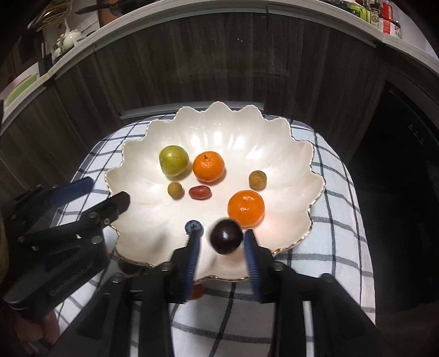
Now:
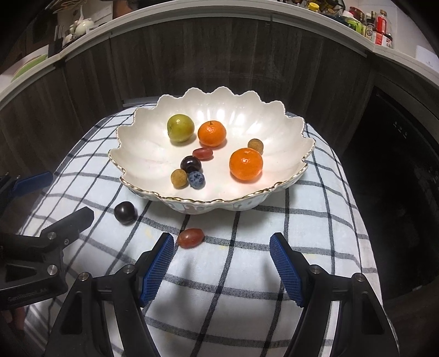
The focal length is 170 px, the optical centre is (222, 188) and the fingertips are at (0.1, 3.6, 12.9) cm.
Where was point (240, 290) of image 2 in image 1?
[238, 336]
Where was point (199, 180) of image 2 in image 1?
[196, 231]
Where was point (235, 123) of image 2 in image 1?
[234, 147]
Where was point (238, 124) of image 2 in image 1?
[238, 148]
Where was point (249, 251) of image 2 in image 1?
[248, 302]
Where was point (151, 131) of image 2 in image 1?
[143, 166]
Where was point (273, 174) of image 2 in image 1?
[276, 216]
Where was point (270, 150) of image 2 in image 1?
[274, 181]
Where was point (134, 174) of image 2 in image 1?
[128, 229]
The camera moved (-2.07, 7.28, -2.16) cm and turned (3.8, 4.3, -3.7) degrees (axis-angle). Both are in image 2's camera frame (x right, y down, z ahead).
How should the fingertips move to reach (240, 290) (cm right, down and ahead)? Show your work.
In image 1: (238, 336)
Lens distortion: too large to triangulate
Depth ≈ 14.6 cm
Right of the camera ≈ 1.8 cm
Down from the camera ≈ 10.0 cm
From the fingertips = (right, down, depth) - fingertips = (1.8, 10.0, 14.6) - (0.1, 3.6, 12.9) = (1.7, 6.4, 1.7) cm
Would the fingertips close on that exact spot? no
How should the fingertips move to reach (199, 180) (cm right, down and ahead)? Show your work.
In image 1: (196, 231)
Lens distortion: small
With the camera's turn undone = (196, 231) rotated by (-3.8, -4.3, 3.7) degrees = (179, 242)
Disparity in y = 242 - 180 = 62 px
Pixels from centre = 242 - 188 = 54 px
Depth = (focal length · move down - pixels from centre · move ahead) / disparity = (170 · 7.28 - 54 · (-2.16)) / 62 = (1237.6 - (-116.64)) / 62 = 1354.24 / 62 = 21.8 cm
Right of the camera ≈ -3.0 cm
Down from the camera ≈ -1.2 cm
From the fingertips = (right, down, depth) - fingertips = (-3.0, -1.2, 21.8) - (0.1, 3.6, 12.9) = (-3.1, -4.8, 8.9) cm
Would the fingertips close on that exact spot? no
